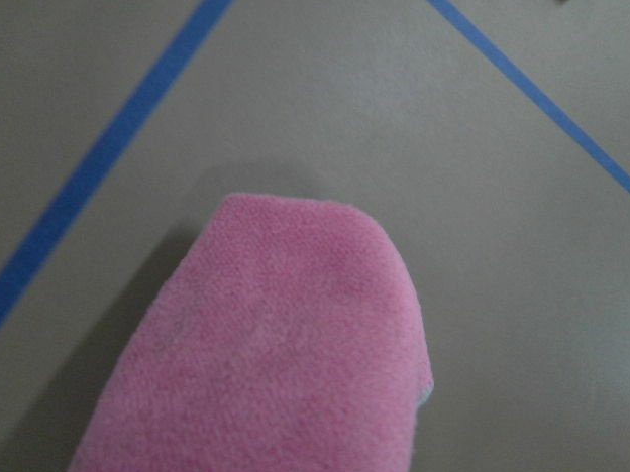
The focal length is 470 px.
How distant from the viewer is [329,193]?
0.216m

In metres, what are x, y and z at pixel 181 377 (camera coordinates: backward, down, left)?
(-0.126, 0.038, 0.036)

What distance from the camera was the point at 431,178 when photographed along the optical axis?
0.241 m

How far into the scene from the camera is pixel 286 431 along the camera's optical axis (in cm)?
11.7

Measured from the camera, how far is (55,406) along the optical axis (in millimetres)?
165

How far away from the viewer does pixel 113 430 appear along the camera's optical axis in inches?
4.69

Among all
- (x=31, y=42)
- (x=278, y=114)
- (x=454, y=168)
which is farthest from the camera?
(x=454, y=168)

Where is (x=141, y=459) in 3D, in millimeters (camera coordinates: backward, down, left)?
(-115, 55, 42)

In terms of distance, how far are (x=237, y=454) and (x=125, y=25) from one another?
0.539 feet

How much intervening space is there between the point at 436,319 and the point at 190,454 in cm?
15.1

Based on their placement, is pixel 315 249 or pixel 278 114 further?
pixel 278 114

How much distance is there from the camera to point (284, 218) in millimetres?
156

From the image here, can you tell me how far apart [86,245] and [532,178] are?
235mm

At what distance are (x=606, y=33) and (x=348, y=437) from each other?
1.068 ft

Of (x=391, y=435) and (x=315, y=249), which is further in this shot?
(x=315, y=249)

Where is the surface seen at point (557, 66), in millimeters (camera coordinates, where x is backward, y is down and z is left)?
(-287, -105, -150)

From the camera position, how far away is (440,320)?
236 mm

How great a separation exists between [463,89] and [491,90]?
0.020 metres

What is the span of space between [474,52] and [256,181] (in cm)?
15.0

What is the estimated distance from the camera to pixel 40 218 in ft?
0.551

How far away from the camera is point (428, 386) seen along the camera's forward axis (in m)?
0.155

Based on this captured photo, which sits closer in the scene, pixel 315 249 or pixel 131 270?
pixel 315 249

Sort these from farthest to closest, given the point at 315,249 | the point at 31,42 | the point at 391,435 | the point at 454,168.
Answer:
the point at 454,168 > the point at 31,42 > the point at 315,249 > the point at 391,435
